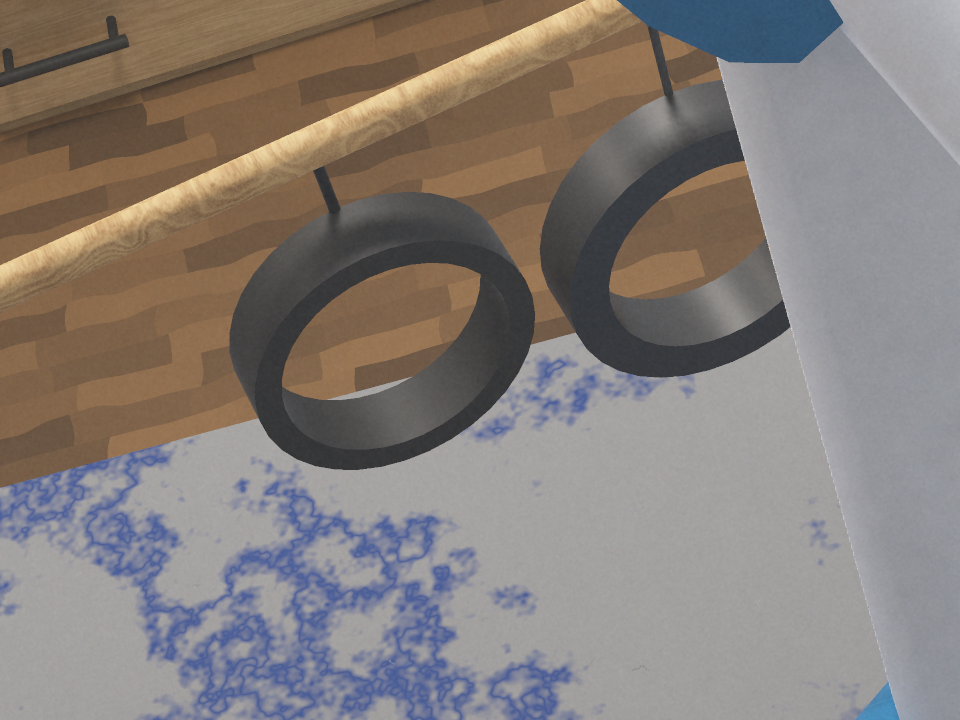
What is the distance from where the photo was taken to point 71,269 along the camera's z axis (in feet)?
2.737

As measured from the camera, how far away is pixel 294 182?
7.273ft

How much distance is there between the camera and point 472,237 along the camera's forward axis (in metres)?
0.868

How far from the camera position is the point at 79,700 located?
116.4 centimetres

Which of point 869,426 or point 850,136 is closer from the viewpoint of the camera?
point 850,136

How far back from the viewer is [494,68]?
844 mm

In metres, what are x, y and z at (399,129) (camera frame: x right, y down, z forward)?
(-0.024, -0.068, 0.846)

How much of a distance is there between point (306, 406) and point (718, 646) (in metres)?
0.267

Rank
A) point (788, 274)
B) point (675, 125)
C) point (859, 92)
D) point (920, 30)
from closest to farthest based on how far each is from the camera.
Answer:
point (920, 30) < point (859, 92) < point (788, 274) < point (675, 125)

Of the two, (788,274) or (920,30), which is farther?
(788,274)

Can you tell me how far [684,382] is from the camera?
119.8cm

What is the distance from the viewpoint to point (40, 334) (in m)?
2.174

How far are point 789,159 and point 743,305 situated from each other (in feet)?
1.018

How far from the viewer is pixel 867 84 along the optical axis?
1.985ft

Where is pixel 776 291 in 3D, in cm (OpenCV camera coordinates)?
(9.7, -2.2, 93.7)

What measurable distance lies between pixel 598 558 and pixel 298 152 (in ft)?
1.169

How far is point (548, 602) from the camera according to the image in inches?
44.96

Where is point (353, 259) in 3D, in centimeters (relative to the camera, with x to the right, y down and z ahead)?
(-3.8, -3.0, 85.1)

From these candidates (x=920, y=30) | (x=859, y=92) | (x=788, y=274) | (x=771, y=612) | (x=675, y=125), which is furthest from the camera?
(x=771, y=612)

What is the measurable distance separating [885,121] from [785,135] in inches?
0.97

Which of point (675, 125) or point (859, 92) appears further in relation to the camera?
point (675, 125)

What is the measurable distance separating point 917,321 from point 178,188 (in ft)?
0.865

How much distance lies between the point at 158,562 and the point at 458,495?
13.0cm
